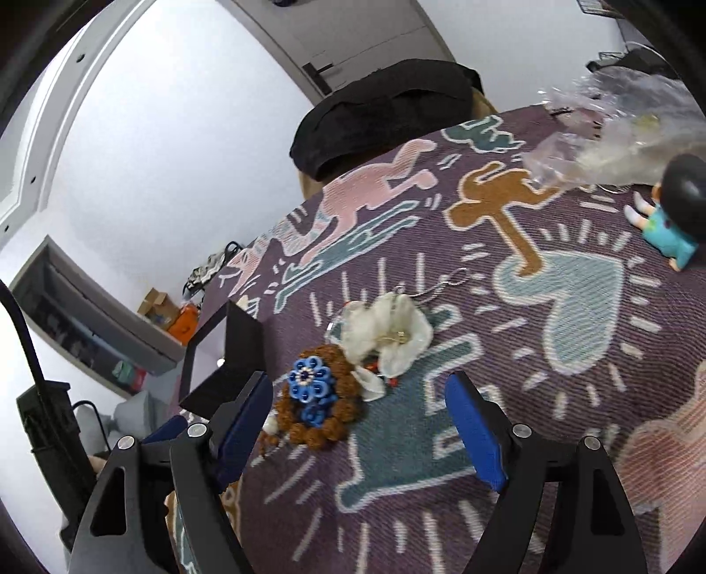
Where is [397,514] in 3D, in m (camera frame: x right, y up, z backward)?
(0.026, -0.134, -0.134)

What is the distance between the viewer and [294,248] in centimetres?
44.6

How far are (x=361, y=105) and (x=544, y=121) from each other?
406 millimetres

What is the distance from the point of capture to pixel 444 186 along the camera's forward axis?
312 millimetres

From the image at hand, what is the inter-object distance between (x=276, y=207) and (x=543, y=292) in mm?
1789

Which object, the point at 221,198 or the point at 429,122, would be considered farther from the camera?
the point at 221,198

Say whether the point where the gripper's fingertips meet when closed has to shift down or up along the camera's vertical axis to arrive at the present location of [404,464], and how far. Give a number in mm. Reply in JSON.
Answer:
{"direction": "down", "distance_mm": 69}

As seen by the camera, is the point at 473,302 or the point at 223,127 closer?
the point at 473,302

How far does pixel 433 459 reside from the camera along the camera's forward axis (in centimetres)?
14.7

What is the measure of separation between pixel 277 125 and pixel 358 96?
3.543ft

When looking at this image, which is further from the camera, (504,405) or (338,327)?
(338,327)

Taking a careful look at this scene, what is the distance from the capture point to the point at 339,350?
0.223 meters

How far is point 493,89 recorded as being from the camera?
0.841m

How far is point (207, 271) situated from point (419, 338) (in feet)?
6.293

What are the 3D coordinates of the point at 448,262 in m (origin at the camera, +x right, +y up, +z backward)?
(0.084, 0.038, -0.239)

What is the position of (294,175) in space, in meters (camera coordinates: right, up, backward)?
(-0.394, 0.810, -1.555)

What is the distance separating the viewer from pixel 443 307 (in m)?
0.215

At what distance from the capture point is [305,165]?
0.571 metres

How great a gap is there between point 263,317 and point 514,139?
44.6 cm

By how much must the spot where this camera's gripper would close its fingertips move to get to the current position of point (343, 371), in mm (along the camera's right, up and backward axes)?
(-12, -16, -80)

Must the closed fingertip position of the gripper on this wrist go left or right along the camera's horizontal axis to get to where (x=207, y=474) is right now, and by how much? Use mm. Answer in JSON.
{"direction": "left", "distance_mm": 42}

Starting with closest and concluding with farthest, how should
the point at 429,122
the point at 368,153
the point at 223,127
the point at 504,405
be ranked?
1. the point at 504,405
2. the point at 429,122
3. the point at 368,153
4. the point at 223,127

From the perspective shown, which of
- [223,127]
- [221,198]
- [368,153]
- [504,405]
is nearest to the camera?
[504,405]

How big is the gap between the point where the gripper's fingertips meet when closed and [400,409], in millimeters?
73

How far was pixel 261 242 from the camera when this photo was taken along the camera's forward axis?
49.8cm

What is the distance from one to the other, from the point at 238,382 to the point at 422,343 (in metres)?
0.191

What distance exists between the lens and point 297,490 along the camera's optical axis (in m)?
0.181
